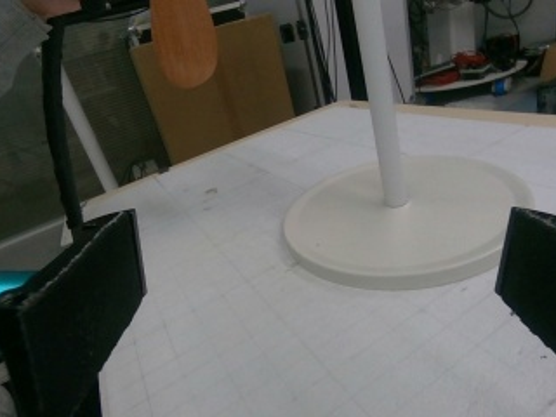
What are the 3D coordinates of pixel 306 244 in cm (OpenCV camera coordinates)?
(2.4, 2.9, 31.2)

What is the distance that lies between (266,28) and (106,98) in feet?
3.729

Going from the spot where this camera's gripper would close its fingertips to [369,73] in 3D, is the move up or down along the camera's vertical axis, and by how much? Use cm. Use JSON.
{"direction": "up", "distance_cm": 11.2}

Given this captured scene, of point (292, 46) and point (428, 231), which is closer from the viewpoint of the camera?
point (428, 231)

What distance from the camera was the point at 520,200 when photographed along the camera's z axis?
11.25 inches

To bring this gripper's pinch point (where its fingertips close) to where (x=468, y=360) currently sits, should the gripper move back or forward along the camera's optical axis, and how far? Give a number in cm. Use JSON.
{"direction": "forward", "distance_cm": 8.0}

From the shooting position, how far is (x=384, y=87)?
0.949ft

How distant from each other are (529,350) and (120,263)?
20.4 cm

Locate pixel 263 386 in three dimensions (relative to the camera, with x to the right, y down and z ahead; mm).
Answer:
(-8, 100, 211)

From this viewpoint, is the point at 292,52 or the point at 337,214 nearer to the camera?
the point at 337,214

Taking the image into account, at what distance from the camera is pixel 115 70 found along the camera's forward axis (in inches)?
94.23

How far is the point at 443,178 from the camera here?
1.145 feet

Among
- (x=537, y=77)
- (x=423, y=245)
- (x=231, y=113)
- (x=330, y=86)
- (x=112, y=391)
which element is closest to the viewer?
(x=112, y=391)

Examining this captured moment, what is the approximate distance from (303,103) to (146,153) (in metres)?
1.151

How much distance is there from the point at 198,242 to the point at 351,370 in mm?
231

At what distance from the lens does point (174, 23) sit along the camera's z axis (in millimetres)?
319

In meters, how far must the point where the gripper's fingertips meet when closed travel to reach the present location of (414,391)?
0.124

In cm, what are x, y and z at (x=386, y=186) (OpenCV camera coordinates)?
(9.3, -1.9, 32.4)

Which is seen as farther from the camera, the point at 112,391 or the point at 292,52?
the point at 292,52

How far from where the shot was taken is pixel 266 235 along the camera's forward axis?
0.368m

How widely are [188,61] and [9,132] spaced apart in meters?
2.725

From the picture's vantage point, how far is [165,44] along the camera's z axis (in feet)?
1.072

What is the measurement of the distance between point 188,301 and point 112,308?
0.245 metres

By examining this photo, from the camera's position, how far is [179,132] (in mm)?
2097

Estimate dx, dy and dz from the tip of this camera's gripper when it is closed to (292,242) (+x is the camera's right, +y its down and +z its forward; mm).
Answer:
(4, 20, 209)

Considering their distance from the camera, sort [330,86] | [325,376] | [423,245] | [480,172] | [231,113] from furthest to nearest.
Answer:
[231,113] > [330,86] > [480,172] > [423,245] > [325,376]

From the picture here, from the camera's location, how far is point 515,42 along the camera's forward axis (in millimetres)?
2909
